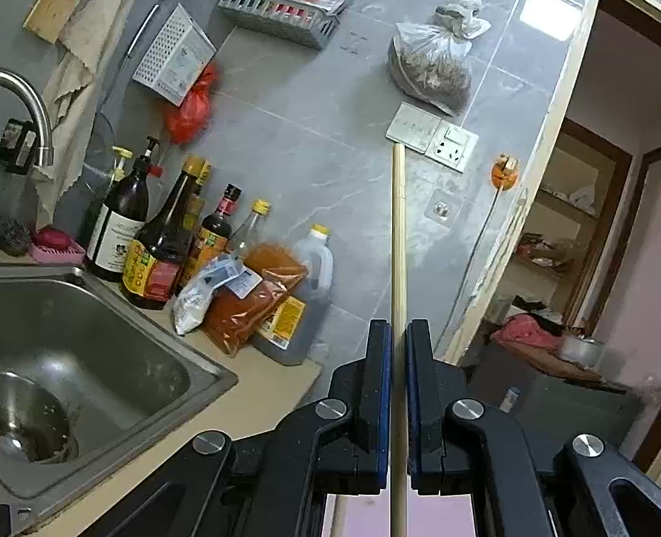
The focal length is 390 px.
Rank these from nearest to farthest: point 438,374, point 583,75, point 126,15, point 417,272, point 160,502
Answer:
point 160,502 → point 438,374 → point 126,15 → point 417,272 → point 583,75

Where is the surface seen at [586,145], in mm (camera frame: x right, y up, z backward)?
(1407, 668, -1764)

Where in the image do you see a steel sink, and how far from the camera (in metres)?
[90,309], 0.552 metres

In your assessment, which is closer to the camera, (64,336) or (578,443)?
(578,443)

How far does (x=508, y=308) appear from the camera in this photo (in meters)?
1.866

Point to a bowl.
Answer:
[17,412]

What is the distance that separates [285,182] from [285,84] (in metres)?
0.218

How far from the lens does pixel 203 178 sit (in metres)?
0.747

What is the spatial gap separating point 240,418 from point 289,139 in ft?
1.800

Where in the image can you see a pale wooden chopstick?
(399,233)

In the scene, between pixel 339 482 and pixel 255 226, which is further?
pixel 255 226

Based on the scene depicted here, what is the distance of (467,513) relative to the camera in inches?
15.75

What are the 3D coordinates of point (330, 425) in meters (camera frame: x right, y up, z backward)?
(-0.001, -0.033, -0.077)

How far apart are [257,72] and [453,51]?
0.426m

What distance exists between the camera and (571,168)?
74.71 inches

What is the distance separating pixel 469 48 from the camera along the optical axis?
70.4 cm

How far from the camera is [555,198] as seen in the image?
1880mm

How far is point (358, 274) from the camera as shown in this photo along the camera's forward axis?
75.9cm

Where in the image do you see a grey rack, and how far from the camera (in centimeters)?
(279, 16), 66.3 centimeters

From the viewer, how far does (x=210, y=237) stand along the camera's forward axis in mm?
733

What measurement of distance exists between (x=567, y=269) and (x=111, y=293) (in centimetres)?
211.4
